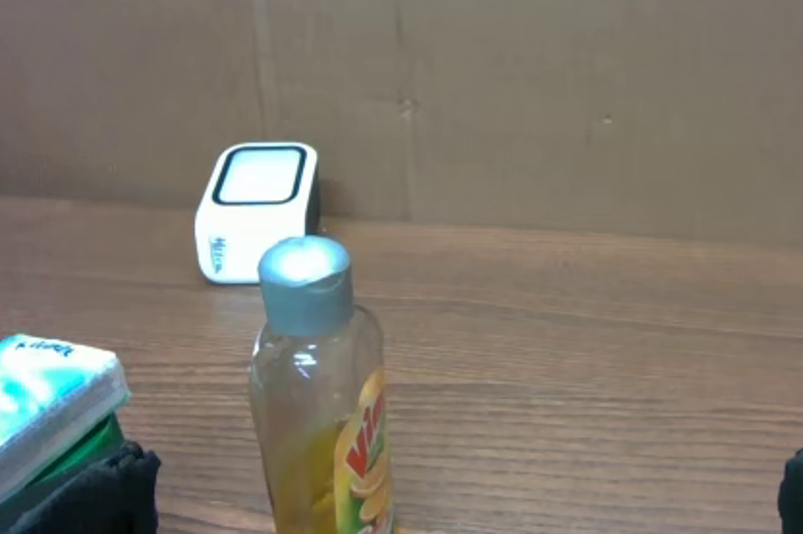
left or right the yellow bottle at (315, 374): left
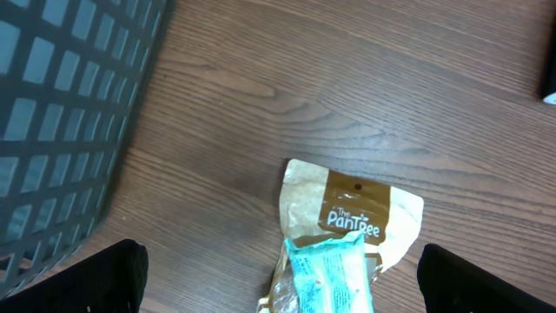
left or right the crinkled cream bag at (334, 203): right
